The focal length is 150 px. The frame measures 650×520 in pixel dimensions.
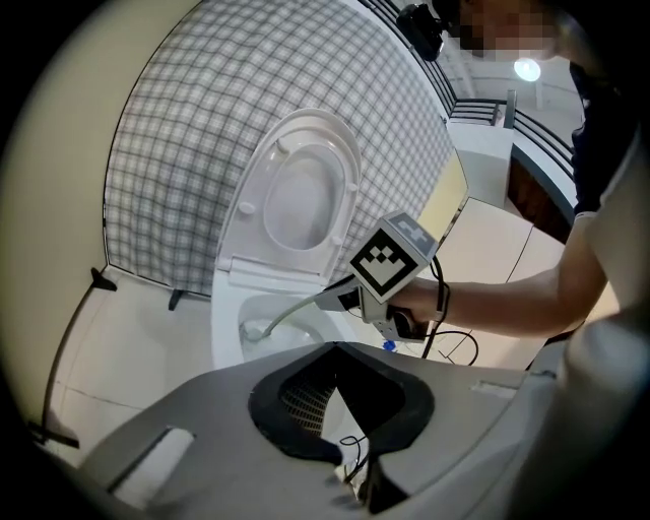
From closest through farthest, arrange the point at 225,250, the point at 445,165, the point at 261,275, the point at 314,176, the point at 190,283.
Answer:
the point at 225,250
the point at 261,275
the point at 314,176
the point at 190,283
the point at 445,165

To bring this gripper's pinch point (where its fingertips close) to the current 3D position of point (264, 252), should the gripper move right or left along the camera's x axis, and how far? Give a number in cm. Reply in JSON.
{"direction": "left", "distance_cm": 18.9}

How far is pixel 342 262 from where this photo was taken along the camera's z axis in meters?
1.005

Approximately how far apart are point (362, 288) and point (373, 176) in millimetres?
810

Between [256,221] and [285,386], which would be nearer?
[285,386]

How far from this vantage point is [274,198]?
0.423m

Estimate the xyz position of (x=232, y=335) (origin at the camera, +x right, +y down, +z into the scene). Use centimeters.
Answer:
(-17.7, 13.9, 24.0)

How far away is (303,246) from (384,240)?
0.411 meters

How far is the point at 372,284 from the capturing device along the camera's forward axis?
0.155 metres

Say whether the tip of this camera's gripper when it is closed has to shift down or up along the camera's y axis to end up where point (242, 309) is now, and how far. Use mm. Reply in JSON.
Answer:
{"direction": "down", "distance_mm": 63}

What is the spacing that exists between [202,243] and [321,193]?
564mm

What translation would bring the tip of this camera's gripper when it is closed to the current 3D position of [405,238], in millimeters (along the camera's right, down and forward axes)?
(64, -74, 22)

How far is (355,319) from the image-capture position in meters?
1.248

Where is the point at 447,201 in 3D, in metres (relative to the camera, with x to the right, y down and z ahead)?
(1.203, -0.596, 1.256)

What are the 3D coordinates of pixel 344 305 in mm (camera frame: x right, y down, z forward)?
(24, 62, 206)

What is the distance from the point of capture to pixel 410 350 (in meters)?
1.149

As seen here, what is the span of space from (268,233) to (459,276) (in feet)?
6.430

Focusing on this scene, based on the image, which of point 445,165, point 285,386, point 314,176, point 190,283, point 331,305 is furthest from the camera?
point 445,165

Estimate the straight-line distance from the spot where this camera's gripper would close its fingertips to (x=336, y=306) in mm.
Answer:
109

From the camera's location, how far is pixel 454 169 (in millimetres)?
1086

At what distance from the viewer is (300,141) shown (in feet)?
1.118

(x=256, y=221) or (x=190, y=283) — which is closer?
(x=256, y=221)

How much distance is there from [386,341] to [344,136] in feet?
4.420

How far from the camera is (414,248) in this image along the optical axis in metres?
0.128

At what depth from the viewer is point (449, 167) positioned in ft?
3.419

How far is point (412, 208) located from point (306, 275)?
3.372 ft

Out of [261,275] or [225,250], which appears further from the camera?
[261,275]
